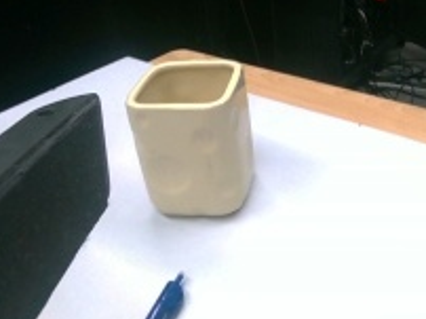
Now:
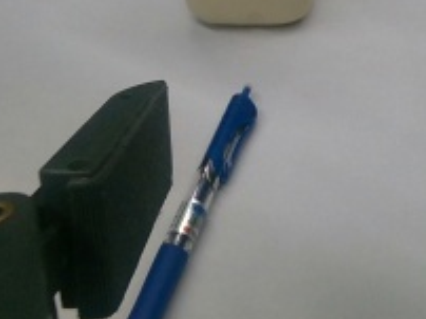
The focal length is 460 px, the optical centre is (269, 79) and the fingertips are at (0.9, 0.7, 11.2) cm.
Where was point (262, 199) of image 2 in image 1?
out of view
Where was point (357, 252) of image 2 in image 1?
out of view
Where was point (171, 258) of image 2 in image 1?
out of view
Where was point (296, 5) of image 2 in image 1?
[228, 202]
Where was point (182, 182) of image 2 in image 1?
out of view
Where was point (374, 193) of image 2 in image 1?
out of view
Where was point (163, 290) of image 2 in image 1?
out of view
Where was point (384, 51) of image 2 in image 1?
[294, 239]
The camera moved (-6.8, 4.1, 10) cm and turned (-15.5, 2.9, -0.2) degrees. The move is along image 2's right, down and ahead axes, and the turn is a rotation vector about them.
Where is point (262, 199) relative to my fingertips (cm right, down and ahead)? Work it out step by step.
In image 1: out of view, so can't triangulate
Depth ≈ 19.6 cm
Right of the camera = (x − centre x) × depth ÷ focal length = (262 − 269) × 19.6 ÷ 460 = -0.3 cm
Down from the camera = (y − centre y) × depth ÷ focal length = (199 − 79) × 19.6 ÷ 460 = 5.1 cm
Offset = (right, down, depth) − fingertips = (-0.3, 5.1, 19.6) − (0.9, 0.7, 11.2) = (-1.2, 4.4, 8.4) cm
Would the fingertips close on that exact spot? no
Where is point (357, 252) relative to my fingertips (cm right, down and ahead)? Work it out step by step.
In image 1: out of view, so can't triangulate
Depth ≈ 17.6 cm
Right of the camera = (x − centre x) × depth ÷ focal length = (357 − 269) × 17.6 ÷ 460 = 3.4 cm
Down from the camera = (y − centre y) × depth ÷ focal length = (252 − 79) × 17.6 ÷ 460 = 6.6 cm
Offset = (right, down, depth) − fingertips = (3.4, 6.6, 17.6) − (0.9, 0.7, 11.2) = (2.5, 5.9, 6.4) cm
Would the fingertips close on that exact spot? no
